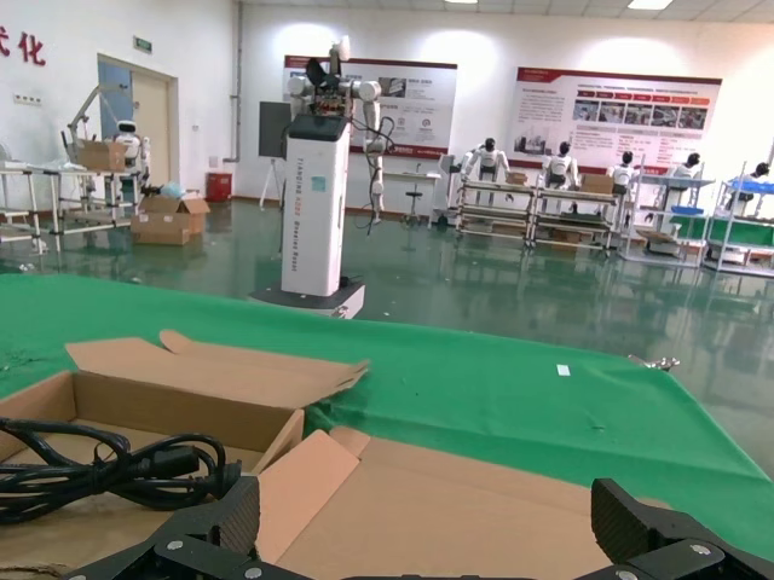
> Set the gripper width for the box at (x=98, y=156): how wide is it? Round it. Tell me briefly.
Looks like 29 cm.
> The box at (x=98, y=156) — depth? Round it. Tell me briefly.
The camera is 477 cm from the box at (x=98, y=156).
